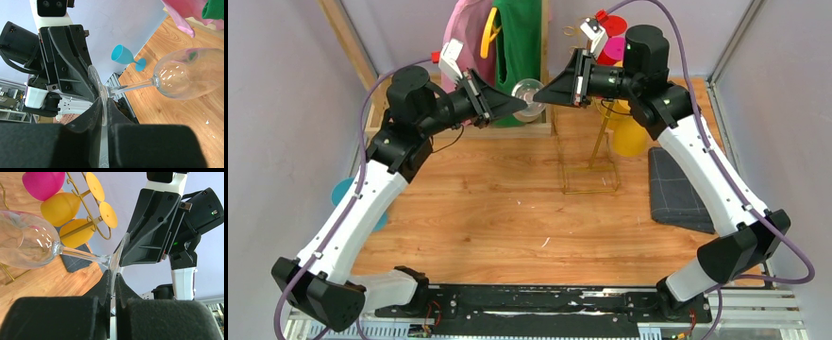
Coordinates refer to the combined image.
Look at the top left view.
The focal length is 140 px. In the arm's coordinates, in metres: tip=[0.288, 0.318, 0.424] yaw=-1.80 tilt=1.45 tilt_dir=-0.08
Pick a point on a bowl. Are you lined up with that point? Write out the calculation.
Bowl: pixel (189, 73)
Where the gripper would land if it went straight down: (223, 136)
Gap right in the image ≈ 0.068 m, ignoring height (the point only appears left of the landing spot because of the viewpoint)
Gap up in the image ≈ 0.029 m
Image right, in the arm's axes = (cos(yaw), sin(yaw)) = (cos(-1.80), sin(-1.80)) = (-0.227, -0.974)
Image up, in the arm's axes = (-sin(yaw), cos(yaw)) = (0.974, -0.227)
Move = gap right × image right + gap up × image up = 0.068 × (-0.227, -0.974) + 0.029 × (0.974, -0.227) = (0.013, -0.073) m
New position = tip + move = (0.288, 0.318) + (0.013, -0.073) = (0.301, 0.245) m
Length of the move = √(0.013² + (-0.073)²) = 0.074 m
Lined up (within 0.02 m)? 0.074 ≥ 0.02, so no
